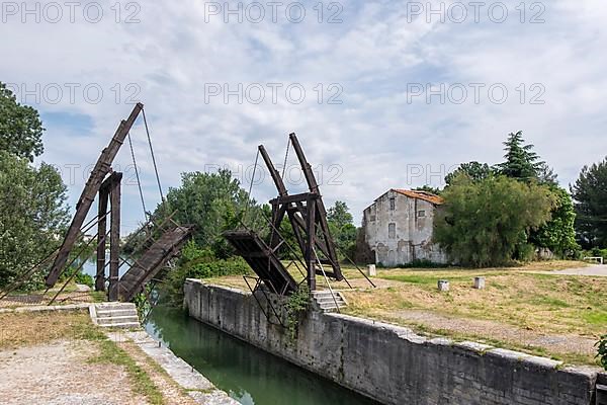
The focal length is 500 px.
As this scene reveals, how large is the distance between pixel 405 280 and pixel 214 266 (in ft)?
38.9

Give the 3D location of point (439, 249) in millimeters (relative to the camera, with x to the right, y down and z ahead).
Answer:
(8592, 2970, 31562)

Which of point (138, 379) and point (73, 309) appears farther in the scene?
point (73, 309)

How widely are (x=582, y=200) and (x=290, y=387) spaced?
4511cm

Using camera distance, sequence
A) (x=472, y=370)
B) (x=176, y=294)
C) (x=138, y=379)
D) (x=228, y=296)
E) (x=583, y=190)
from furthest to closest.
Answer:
1. (x=583, y=190)
2. (x=176, y=294)
3. (x=228, y=296)
4. (x=472, y=370)
5. (x=138, y=379)

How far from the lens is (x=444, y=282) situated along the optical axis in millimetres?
17859

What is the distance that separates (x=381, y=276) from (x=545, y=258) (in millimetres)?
14265

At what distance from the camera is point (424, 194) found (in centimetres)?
3719

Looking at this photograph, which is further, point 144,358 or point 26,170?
point 26,170

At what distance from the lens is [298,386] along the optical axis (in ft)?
47.2

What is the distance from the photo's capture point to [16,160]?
17.8 m

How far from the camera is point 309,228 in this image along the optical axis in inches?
627

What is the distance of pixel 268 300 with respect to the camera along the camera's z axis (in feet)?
55.5

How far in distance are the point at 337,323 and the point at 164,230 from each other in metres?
5.75

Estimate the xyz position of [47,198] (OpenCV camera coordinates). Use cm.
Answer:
(-947, -13, 1845)

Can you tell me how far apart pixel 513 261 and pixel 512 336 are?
66.5ft

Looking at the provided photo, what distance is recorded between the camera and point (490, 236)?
1109 inches

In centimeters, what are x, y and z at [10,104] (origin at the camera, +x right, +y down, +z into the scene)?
(-1460, -487, 2492)

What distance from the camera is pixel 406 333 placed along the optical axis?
11445 mm

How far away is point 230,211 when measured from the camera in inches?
1346

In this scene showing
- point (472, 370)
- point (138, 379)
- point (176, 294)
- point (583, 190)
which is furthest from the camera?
point (583, 190)

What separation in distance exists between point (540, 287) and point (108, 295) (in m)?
16.0

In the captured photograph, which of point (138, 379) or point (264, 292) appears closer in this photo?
point (138, 379)
